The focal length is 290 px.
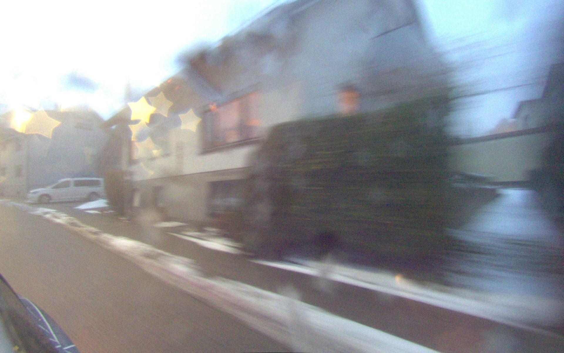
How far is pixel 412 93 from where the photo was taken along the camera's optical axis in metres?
3.74

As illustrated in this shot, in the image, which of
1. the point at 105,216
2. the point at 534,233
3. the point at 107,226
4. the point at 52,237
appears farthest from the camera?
the point at 105,216

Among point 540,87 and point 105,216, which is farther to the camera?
point 105,216

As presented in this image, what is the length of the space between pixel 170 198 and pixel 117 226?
2108 mm

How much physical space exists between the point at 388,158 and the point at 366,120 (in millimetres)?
669

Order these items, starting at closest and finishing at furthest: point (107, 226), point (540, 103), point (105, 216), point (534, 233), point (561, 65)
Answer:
point (561, 65), point (540, 103), point (534, 233), point (107, 226), point (105, 216)

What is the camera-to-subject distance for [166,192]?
1172 centimetres

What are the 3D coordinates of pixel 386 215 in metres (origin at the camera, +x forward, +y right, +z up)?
(3.75, 1.39, -0.49)

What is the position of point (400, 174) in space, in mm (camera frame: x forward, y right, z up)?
(3672, 1544, 15)

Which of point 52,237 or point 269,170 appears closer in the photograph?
point 269,170

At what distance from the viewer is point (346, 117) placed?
427 cm

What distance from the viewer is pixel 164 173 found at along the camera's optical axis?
37.5 ft

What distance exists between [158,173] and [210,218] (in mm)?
4105

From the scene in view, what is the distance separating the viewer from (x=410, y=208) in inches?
140

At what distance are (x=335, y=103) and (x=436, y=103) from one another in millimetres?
1392

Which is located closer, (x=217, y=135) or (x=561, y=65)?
(x=561, y=65)

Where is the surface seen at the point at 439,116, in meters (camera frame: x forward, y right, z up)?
(3.39, 1.88, 0.67)

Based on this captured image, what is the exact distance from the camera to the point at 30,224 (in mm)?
10992

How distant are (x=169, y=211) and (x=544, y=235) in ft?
34.4

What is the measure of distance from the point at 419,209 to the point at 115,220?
35.0 ft

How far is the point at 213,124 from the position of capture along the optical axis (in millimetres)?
9158

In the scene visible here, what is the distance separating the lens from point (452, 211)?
130 inches

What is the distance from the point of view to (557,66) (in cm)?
289
